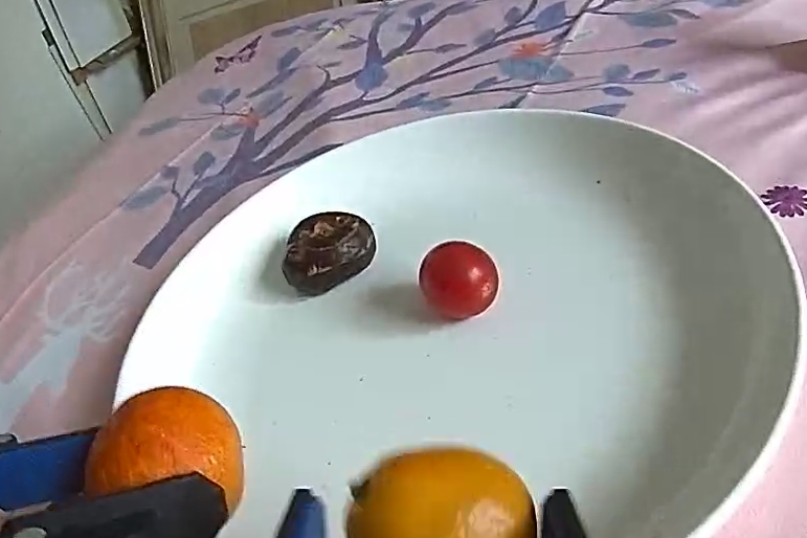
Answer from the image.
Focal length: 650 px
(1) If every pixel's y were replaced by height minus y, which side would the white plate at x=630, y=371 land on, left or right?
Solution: Right.
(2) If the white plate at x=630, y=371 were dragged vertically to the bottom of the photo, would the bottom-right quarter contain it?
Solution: Yes.
